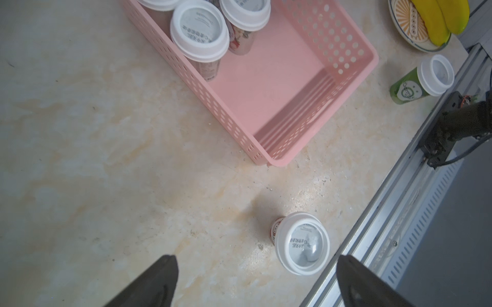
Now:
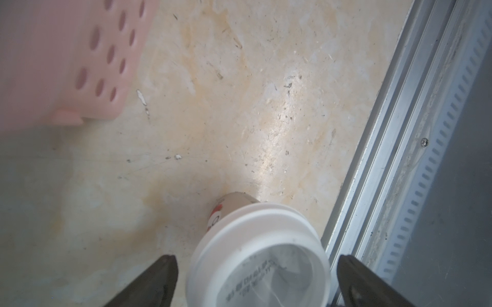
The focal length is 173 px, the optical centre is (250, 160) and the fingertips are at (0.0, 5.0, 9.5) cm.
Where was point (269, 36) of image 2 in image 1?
[321, 159]
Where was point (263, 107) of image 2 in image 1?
[311, 185]
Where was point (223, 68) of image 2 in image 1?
[300, 164]
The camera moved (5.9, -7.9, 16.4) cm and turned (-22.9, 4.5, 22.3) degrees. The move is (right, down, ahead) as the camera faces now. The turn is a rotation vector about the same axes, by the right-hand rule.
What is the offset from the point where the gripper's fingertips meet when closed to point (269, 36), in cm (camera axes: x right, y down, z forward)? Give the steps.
In image 1: (321, 159)
Lens distortion: small, but non-square pixels can throw off triangulation
Estimated depth ≈ 13.4 cm
Right of the camera ≈ 1.5 cm
Down from the camera ≈ -9.0 cm
From the fingertips = (right, down, depth) − fingertips = (1.5, -9.0, 13.4) − (0.0, 5.0, 9.5) = (1.5, -14.0, 3.9) cm
Would the fingertips close on that exact spot? no
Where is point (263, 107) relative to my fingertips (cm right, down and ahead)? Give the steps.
In image 1: (311, 185)
Lens distortion: small
Without the rotation = (311, 185) rotated by (22.9, -4.5, -22.3) degrees = (290, 93)
Parallax in x = 290 − 263 = 27 px
Pixels from centre = 290 − 250 = 40 px
Depth = (focal length × move right − pixels from centre × move ahead) ÷ parallax = (173 × 5.9 − 40 × 16.4) ÷ 27 = (1020.7 − 656) ÷ 27 = 364.7 ÷ 27 = 13.5 cm
Right of the camera ≈ 1.0 cm
Down from the camera ≈ -3.9 cm
From the fingertips = (right, down, depth) − fingertips = (1.0, -3.9, 13.5) − (0.0, 5.0, 9.5) = (1.0, -8.9, 4.0) cm
Would the fingertips close on that exact spot? no
